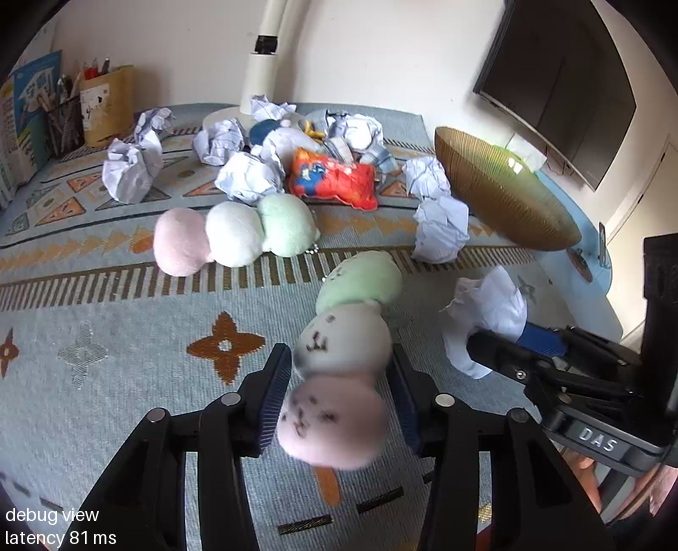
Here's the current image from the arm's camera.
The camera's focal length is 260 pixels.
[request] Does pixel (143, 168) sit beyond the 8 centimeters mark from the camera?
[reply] Yes.
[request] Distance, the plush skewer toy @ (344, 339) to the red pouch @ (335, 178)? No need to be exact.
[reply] 16 centimeters.
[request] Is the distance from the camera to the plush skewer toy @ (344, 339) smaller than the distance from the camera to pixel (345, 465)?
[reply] No.
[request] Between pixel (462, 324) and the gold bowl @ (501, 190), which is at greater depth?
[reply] The gold bowl @ (501, 190).
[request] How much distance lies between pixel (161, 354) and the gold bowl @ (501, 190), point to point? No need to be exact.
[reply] 31 centimeters.
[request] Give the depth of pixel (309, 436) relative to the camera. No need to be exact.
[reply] 8 centimeters.
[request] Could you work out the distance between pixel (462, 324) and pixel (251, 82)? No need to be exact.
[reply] 38 centimeters.
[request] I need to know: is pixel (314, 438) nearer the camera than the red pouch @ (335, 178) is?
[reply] Yes.
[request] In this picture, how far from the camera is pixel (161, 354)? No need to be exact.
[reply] 12 centimeters.
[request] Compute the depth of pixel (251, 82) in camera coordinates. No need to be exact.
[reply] 27 centimeters.
